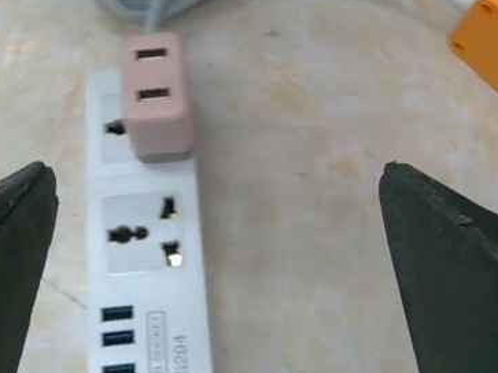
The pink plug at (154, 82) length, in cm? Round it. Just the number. 5
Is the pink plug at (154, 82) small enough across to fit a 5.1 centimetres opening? yes
